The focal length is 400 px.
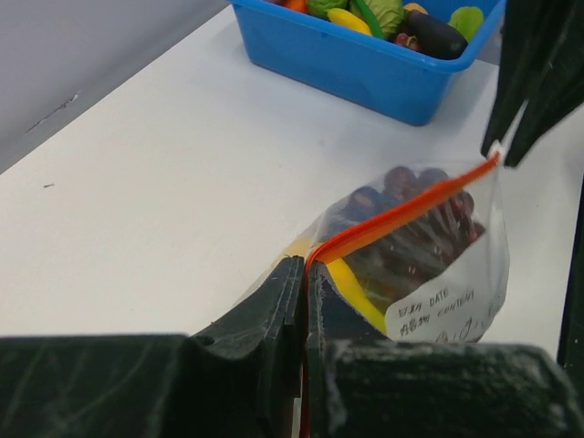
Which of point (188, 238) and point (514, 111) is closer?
point (514, 111)

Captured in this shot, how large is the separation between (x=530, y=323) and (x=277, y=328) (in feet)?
1.38

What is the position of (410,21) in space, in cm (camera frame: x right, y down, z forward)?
(19.3, -32.1, 63.1)

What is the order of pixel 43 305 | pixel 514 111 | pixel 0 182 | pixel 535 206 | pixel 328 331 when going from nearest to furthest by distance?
1. pixel 328 331
2. pixel 514 111
3. pixel 43 305
4. pixel 535 206
5. pixel 0 182

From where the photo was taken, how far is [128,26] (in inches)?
26.66

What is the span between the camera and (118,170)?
0.55 metres

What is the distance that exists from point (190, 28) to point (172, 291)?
54.3cm

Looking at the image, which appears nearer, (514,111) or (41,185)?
(514,111)

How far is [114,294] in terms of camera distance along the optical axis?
1.433ft

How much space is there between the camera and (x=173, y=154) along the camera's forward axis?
1.834ft

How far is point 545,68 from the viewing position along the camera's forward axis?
8.59 inches

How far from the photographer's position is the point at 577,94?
23.3 centimetres

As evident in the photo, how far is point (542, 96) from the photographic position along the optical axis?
0.22 meters

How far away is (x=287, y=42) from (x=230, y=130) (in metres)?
0.16

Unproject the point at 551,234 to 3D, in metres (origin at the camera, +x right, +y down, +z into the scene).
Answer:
(0.324, 0.019, 0.468)

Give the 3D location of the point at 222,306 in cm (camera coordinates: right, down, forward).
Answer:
(-7.3, 9.3, 42.5)

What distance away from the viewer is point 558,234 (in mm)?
467

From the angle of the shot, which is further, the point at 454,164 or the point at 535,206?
the point at 454,164

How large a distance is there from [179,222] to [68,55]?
1.097 ft

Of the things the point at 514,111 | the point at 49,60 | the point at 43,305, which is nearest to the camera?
the point at 514,111

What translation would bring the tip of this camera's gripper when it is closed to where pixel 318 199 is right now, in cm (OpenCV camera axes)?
(2.9, -4.3, 35.9)

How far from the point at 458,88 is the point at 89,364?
71.2cm

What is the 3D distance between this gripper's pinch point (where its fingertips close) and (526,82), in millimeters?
185

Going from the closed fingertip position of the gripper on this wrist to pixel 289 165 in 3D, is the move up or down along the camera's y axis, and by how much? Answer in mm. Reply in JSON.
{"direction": "up", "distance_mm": 91}

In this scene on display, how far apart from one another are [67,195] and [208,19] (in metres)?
0.46

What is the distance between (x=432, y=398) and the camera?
0.098 ft

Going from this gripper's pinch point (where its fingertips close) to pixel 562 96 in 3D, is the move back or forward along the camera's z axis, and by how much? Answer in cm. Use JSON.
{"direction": "forward", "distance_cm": 7.1}
